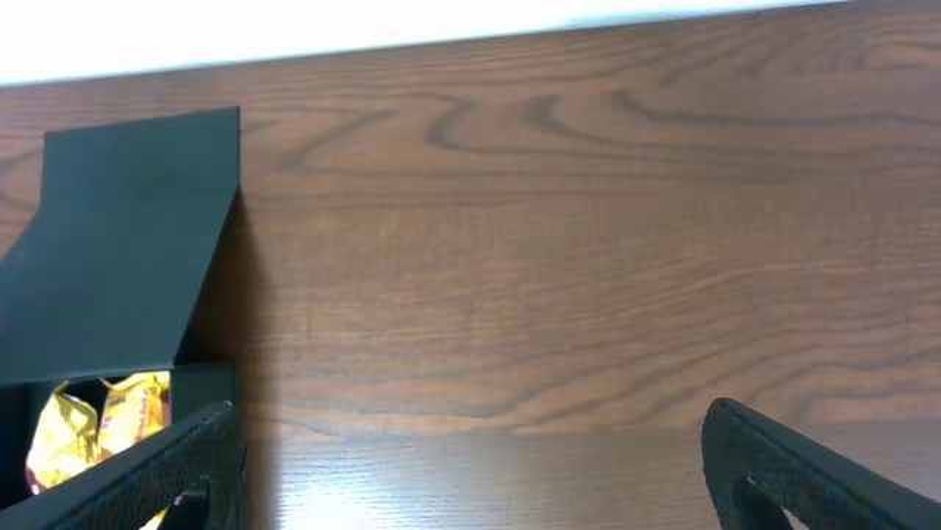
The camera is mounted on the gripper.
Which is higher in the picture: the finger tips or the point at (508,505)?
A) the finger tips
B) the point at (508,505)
A) the finger tips
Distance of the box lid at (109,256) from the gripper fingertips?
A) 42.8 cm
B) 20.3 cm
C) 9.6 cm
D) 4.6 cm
A) 42.8 cm
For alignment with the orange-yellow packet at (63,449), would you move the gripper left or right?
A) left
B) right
A) left
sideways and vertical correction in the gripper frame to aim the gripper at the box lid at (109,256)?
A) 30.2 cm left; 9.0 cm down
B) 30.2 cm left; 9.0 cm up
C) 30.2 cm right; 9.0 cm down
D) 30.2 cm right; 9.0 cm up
A) 30.2 cm left; 9.0 cm down
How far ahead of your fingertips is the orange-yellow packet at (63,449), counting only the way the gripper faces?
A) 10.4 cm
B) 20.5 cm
B) 20.5 cm
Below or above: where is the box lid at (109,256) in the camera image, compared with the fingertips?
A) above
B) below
A) above
